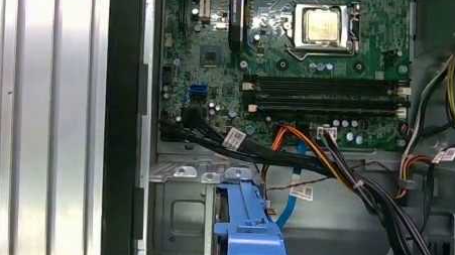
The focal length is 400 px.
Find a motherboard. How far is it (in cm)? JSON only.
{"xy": [288, 3], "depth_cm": 40.0}
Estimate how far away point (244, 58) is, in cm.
40.0
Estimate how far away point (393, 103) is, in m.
0.387
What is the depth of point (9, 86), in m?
0.425
